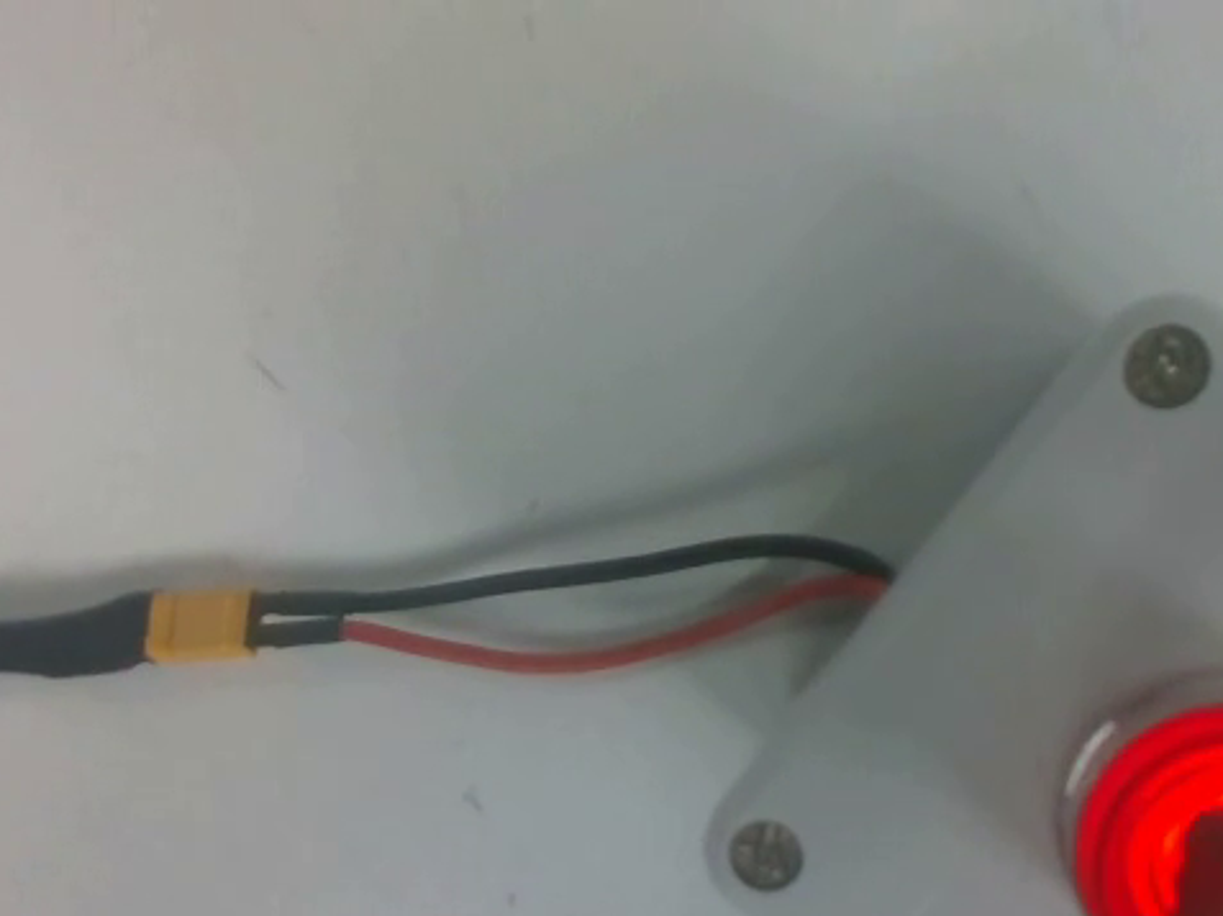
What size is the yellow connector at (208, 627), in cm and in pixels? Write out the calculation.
Actual size ≈ 1.5 cm
Edges: (149, 627), (247, 627)
Size in the image = 247 − 149 = 98 px
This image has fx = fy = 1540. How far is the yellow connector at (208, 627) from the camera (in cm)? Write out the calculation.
Depth = focal length × actual size / size in the image = 1540 × 1.5 / 98 = 23.6 cm
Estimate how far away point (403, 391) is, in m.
0.229
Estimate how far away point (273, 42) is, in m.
0.227
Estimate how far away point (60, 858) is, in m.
0.248
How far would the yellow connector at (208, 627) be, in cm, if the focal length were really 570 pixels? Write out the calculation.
Depth = focal length × actual size / size in the image = 570 × 1.5 / 98 = 8.7 cm
